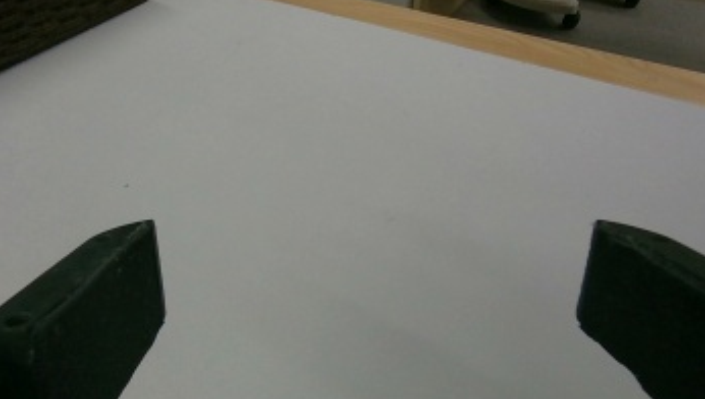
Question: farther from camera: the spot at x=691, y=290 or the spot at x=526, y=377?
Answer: the spot at x=526, y=377

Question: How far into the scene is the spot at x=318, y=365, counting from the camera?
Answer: 20.4cm

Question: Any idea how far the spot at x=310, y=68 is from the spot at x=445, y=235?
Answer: 21.2cm

